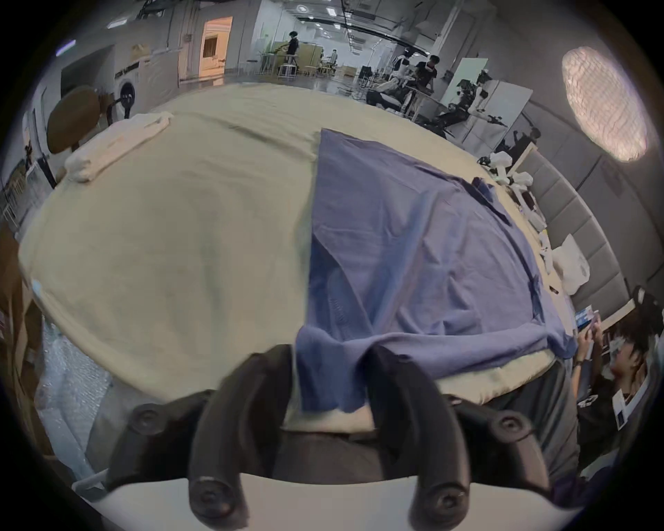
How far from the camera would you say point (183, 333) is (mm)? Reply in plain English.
Point (183, 333) has a depth from the camera of 110 mm.
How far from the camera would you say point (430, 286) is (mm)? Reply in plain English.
Point (430, 286) has a depth from the camera of 188 mm.
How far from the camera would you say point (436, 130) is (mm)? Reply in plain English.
Point (436, 130) has a depth from the camera of 1935 mm.
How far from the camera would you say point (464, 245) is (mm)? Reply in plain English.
Point (464, 245) has a depth from the camera of 260 mm.
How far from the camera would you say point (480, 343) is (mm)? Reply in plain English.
Point (480, 343) has a depth from the camera of 150 mm.
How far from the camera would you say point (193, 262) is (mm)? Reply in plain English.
Point (193, 262) has a depth from the camera of 140 mm.
